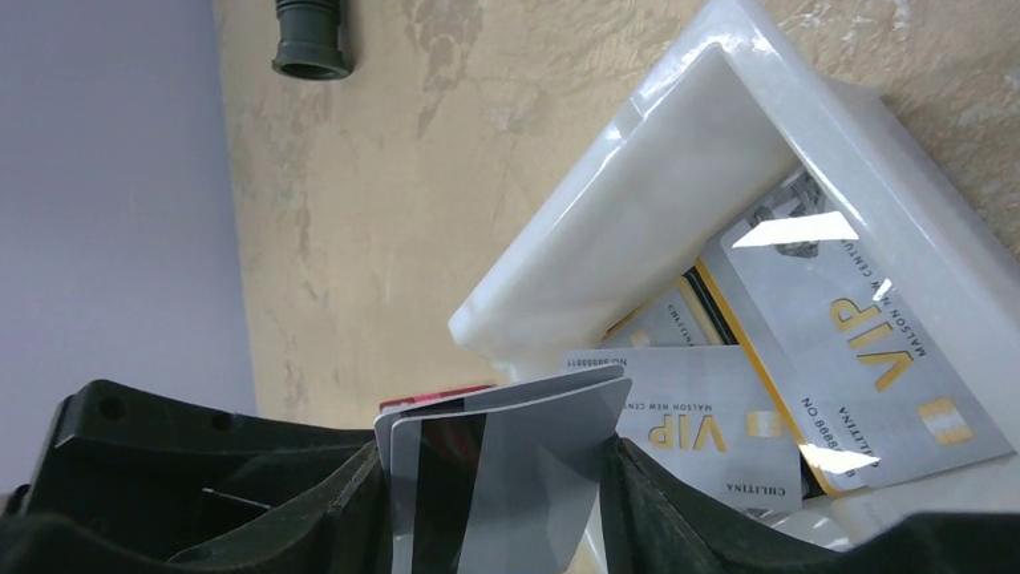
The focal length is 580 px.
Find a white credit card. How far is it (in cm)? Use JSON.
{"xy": [891, 424], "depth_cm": 15.3}
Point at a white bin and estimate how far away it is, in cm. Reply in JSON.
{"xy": [732, 112], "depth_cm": 13.3}
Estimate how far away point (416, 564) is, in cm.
12.8
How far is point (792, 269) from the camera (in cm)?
16.9
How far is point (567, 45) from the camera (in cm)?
25.8
